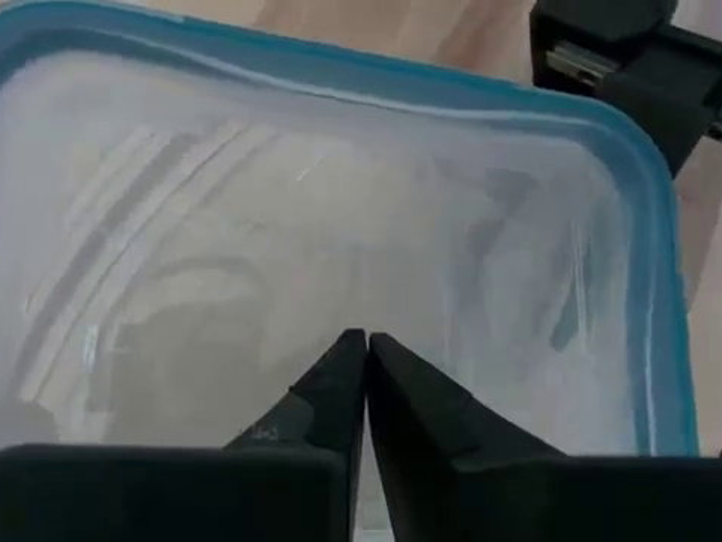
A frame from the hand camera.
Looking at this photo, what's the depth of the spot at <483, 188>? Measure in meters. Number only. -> 0.165
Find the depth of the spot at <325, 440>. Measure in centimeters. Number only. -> 6.2
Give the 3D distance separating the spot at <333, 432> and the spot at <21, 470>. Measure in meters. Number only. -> 0.038
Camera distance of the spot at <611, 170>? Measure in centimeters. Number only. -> 16.7
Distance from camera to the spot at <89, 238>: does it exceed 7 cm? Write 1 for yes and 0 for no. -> 1
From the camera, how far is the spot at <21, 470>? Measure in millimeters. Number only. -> 34
